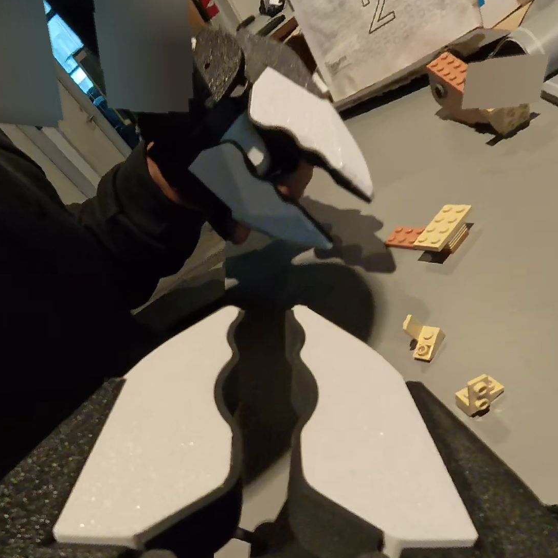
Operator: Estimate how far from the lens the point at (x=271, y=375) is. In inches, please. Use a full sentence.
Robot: Along the camera's viewing axis, the point at (x=271, y=375) is 9 in out.
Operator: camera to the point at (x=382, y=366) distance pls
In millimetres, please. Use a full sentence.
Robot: In camera coordinates, the point at (x=382, y=366) has a depth of 99 mm.
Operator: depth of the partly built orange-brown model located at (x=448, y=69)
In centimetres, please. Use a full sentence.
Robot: From the lens, the partly built orange-brown model located at (x=448, y=69) is about 33 cm away.
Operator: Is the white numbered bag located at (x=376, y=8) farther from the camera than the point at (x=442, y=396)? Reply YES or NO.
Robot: YES.
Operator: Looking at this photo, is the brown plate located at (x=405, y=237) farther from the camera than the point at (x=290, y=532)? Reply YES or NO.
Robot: YES.
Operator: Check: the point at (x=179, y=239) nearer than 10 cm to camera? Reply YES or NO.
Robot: NO.
